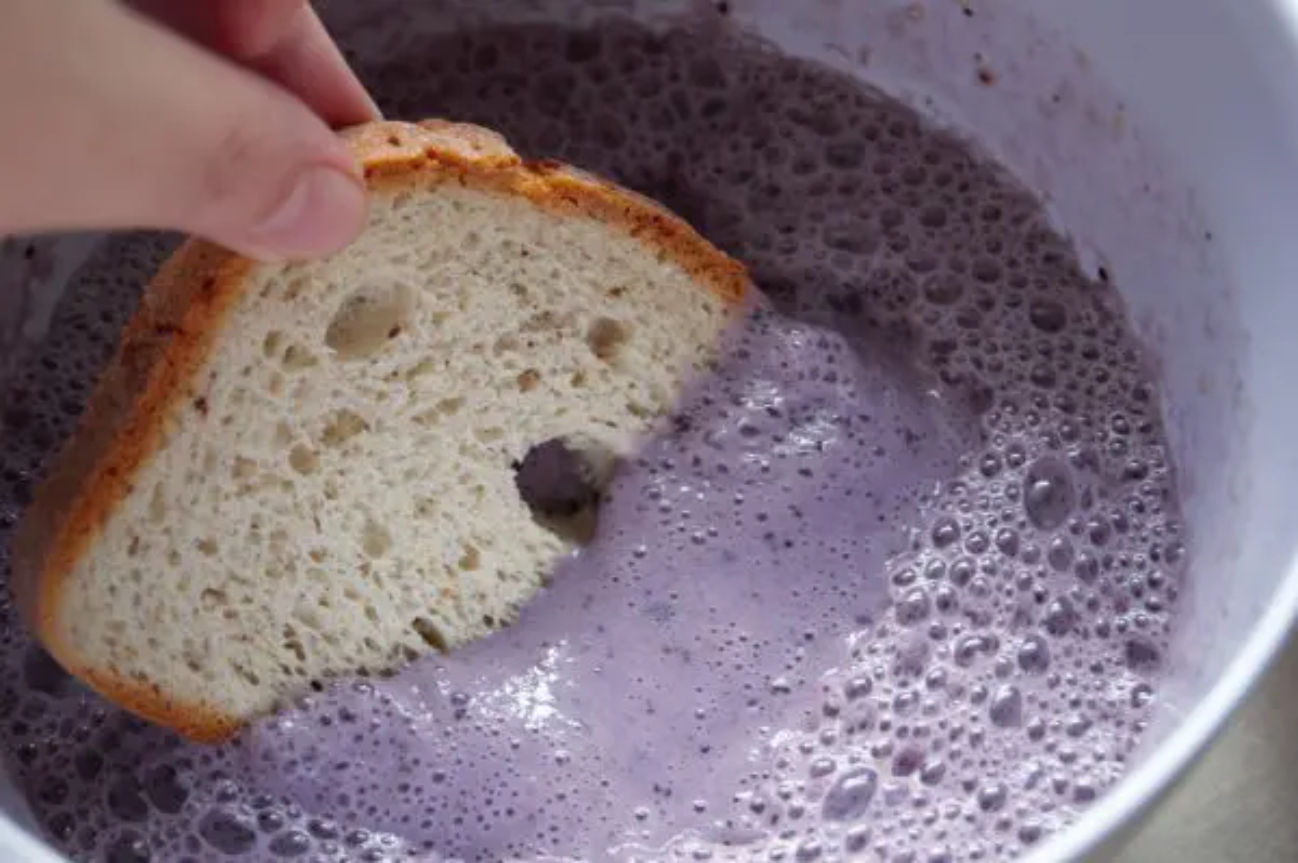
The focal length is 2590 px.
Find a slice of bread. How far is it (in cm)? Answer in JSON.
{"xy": [358, 433], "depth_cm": 32.9}
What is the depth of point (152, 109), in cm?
24.8
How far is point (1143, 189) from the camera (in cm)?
35.4
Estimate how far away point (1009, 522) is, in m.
0.34
